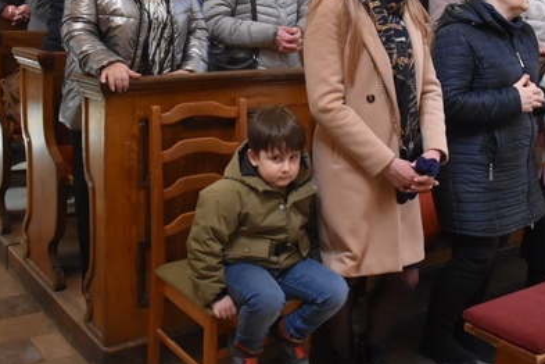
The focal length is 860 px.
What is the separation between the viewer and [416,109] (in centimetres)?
250

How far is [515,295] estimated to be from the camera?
99.7 inches

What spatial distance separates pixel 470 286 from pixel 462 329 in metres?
0.30

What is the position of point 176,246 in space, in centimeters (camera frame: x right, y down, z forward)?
(-31, 21, 280)

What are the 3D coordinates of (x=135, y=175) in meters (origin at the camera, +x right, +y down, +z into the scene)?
(-0.43, -0.02, 2.67)

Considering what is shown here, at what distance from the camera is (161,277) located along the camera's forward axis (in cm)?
257

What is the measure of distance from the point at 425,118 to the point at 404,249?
1.26ft

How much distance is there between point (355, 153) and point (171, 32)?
88 centimetres

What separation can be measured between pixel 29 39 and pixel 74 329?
5.01 feet

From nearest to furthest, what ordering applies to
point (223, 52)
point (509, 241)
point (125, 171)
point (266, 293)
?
point (266, 293), point (125, 171), point (223, 52), point (509, 241)

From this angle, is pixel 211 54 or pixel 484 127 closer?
pixel 484 127

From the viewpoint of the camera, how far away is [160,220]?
8.49 feet

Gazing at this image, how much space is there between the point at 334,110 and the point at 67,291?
54.9 inches

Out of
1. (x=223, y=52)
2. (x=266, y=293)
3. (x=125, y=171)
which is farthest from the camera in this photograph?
(x=223, y=52)

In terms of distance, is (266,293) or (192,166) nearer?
(266,293)

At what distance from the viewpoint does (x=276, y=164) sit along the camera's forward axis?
2.26 m

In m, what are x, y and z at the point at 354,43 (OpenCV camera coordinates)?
(0.22, -0.38, 2.33)

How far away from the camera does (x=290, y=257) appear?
2411 mm

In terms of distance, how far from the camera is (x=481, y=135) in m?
2.72

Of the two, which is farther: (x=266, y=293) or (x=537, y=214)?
(x=537, y=214)

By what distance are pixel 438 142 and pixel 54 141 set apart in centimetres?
143

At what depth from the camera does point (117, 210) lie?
2.68 meters

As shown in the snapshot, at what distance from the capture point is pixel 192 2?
116 inches
